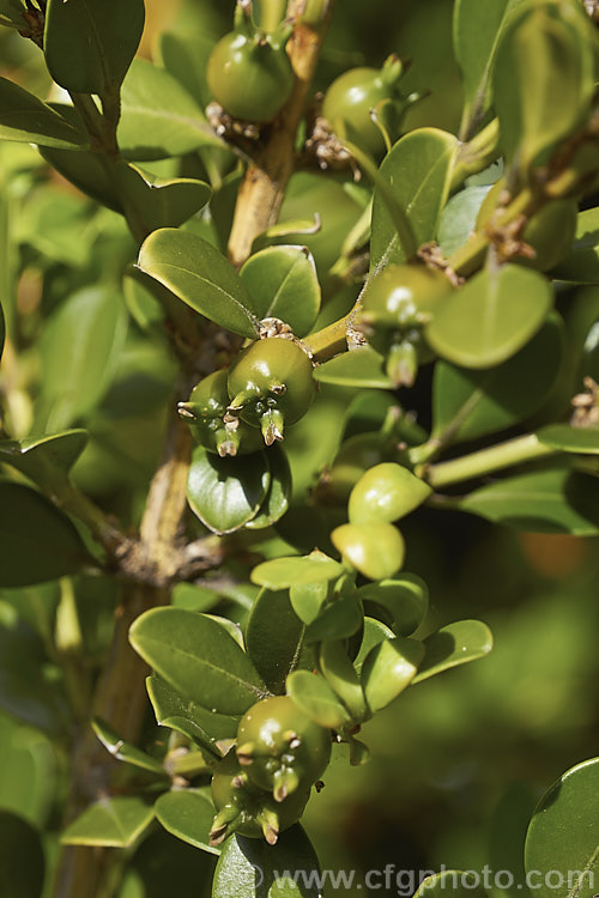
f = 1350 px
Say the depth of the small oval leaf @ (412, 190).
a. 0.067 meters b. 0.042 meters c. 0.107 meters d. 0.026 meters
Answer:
c.
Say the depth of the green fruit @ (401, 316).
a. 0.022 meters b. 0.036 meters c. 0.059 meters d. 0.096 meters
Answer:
d.
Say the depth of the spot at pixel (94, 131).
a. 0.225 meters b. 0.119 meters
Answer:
b.
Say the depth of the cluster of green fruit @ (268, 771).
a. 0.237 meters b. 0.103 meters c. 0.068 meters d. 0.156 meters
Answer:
b.
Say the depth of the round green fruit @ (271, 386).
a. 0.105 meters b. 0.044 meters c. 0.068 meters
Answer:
a.
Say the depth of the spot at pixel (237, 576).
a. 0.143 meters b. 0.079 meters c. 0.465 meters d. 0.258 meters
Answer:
a.
